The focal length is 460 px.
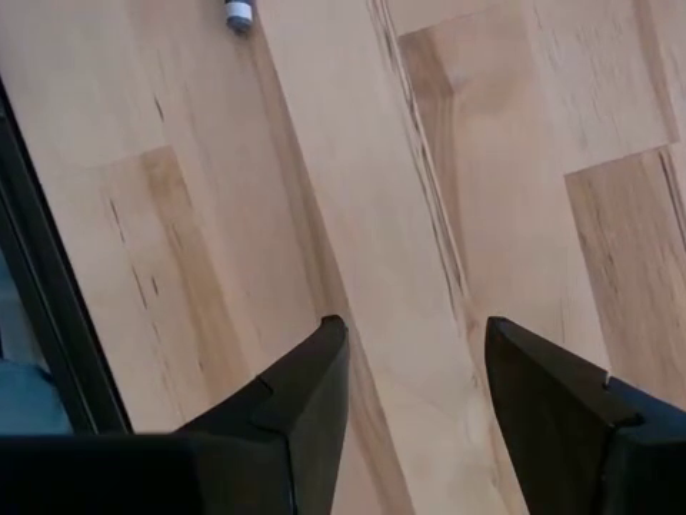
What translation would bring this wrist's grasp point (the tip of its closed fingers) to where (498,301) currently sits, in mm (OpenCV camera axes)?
(38, -2, 61)

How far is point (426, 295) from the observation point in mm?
170

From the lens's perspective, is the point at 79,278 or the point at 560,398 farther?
the point at 79,278

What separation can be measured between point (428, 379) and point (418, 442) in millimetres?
26

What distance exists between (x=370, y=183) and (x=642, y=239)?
10.2cm

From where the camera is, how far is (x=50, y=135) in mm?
175

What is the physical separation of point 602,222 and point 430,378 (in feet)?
0.282

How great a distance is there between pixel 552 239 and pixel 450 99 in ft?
0.206

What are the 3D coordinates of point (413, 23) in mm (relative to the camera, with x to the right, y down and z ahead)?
(25, -82, 160)

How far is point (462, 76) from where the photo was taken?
161 mm

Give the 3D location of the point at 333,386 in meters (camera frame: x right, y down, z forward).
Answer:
(-0.001, 0.023, 0.082)

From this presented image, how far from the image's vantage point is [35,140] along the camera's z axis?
0.176 metres

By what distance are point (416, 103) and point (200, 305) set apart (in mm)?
108

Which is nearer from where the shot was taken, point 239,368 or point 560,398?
point 560,398

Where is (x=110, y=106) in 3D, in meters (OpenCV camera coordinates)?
(-0.083, -0.054, 0.172)

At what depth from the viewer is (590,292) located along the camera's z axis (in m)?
0.165

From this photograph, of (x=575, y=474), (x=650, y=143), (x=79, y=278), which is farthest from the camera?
(x=79, y=278)

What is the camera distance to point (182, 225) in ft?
0.574

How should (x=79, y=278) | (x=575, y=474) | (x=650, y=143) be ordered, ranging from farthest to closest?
(x=79, y=278)
(x=650, y=143)
(x=575, y=474)

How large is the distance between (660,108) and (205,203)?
16.8cm

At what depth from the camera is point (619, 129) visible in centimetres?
15.8

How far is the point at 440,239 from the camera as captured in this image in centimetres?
16.8

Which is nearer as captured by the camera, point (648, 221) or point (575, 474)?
point (575, 474)

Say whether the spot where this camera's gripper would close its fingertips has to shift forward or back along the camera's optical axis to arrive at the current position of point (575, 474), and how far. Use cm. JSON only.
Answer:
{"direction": "back", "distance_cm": 4.3}

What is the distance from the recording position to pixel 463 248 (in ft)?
0.549

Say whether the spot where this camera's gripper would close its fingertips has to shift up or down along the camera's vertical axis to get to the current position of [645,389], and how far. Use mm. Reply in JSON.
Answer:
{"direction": "down", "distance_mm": 32}

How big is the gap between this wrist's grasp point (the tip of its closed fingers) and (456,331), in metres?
0.068
